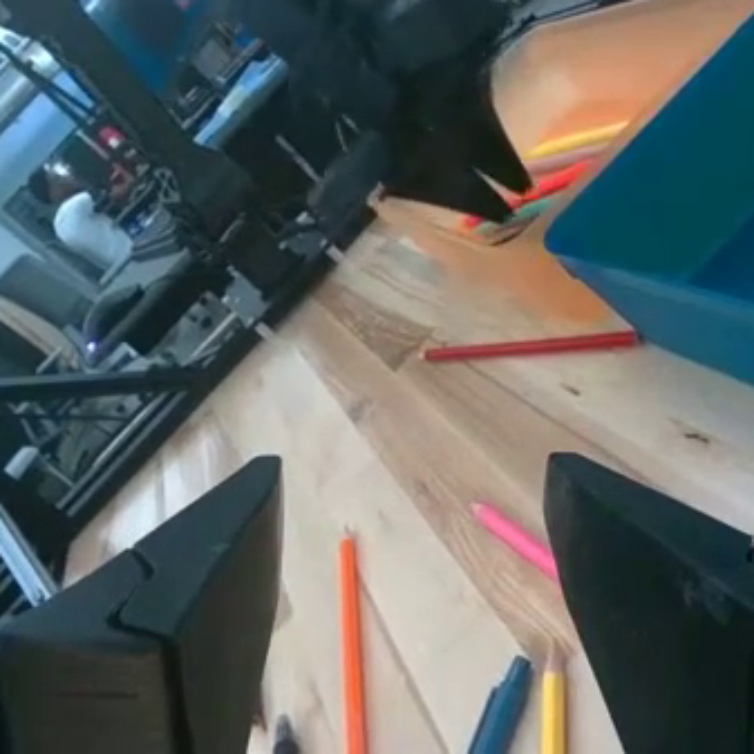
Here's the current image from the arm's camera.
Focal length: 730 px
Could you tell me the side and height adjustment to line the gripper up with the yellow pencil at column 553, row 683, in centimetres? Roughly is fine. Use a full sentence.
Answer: Lining up the fingers on the yellow pencil at column 553, row 683 means moving them 6 cm to the right and 14 cm down.
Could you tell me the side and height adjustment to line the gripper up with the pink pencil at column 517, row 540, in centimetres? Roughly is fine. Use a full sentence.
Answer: Lining up the fingers on the pink pencil at column 517, row 540 means moving them 6 cm to the right and 12 cm down.
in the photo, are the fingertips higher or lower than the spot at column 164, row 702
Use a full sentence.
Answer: The fingertips are higher in the photo.
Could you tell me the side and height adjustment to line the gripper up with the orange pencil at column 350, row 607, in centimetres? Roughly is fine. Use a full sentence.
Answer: Lining up the fingers on the orange pencil at column 350, row 607 means moving them 1 cm to the left and 18 cm down.
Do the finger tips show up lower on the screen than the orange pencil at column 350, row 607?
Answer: No.
